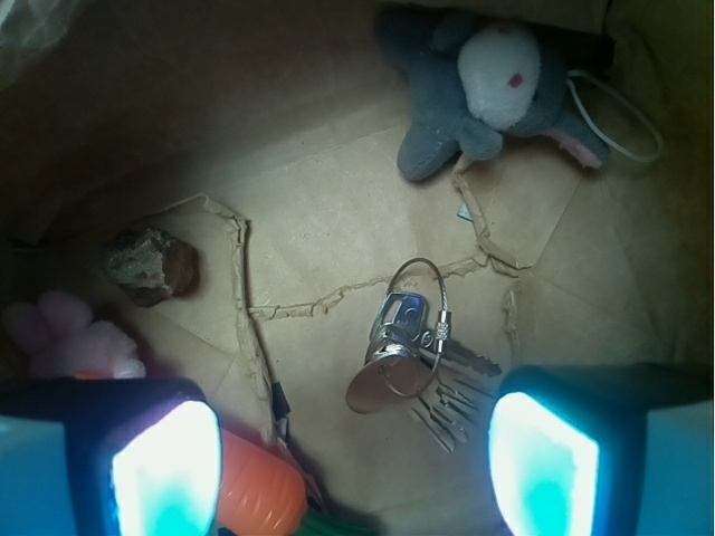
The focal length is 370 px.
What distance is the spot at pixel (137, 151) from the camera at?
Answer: about 14.9 centimeters
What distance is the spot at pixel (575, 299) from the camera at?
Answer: about 14.5 centimeters
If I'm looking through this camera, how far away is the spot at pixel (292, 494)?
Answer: about 12.6 centimeters
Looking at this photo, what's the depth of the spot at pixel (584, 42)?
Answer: about 11.3 centimeters
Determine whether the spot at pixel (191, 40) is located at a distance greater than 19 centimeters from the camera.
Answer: no
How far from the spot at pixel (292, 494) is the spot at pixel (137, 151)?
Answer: about 14.7 centimeters
